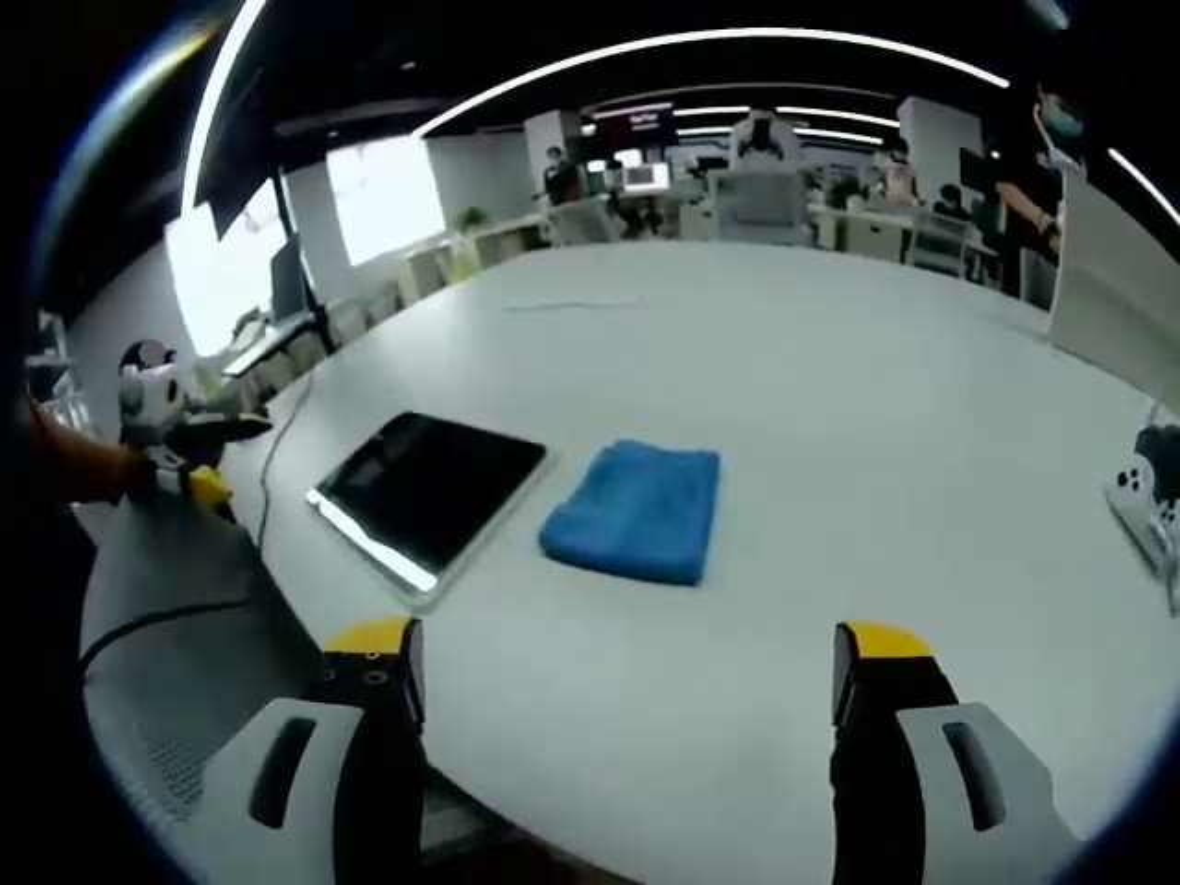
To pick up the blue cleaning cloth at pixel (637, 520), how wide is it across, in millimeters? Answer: Approximately 90 mm
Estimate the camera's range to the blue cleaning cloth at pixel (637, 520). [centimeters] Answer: Approximately 22.5 cm
